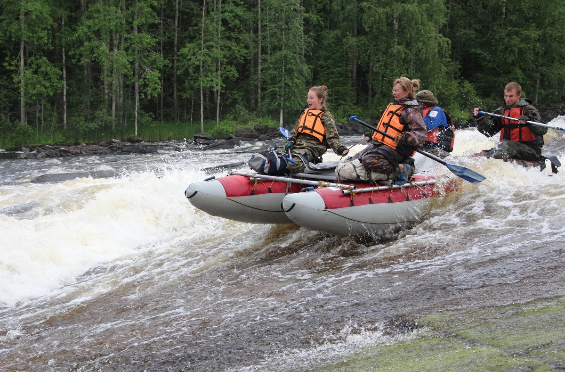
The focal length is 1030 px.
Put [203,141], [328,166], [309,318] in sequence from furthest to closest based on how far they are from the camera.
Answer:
[203,141], [328,166], [309,318]

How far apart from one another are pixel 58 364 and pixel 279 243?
15.8 feet

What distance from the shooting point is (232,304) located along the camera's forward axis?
26.7 ft

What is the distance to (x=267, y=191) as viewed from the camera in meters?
11.2

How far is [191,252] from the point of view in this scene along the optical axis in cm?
1137

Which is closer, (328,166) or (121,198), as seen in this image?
(328,166)

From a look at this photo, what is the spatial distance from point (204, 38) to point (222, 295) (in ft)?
128

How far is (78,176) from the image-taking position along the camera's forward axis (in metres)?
21.8

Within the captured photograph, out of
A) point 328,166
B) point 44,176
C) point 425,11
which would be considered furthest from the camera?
point 425,11

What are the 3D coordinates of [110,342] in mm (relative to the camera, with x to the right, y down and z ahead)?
(-1213, 1101, 7289)

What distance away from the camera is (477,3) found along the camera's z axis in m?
54.6

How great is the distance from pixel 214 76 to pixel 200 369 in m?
39.2

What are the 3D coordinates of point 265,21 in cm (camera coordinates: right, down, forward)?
(-81, -768, 4834)

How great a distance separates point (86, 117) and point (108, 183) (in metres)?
25.0

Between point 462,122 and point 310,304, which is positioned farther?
point 462,122

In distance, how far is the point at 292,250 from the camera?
35.4 feet

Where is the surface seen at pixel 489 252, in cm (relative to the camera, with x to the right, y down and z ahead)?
(175, 56, 869)

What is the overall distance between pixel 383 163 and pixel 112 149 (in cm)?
2481

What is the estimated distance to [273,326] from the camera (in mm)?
7102

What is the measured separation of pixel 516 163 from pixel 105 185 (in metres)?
8.00

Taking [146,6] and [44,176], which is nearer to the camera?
[44,176]

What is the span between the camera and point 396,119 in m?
10.4

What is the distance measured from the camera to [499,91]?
171 feet
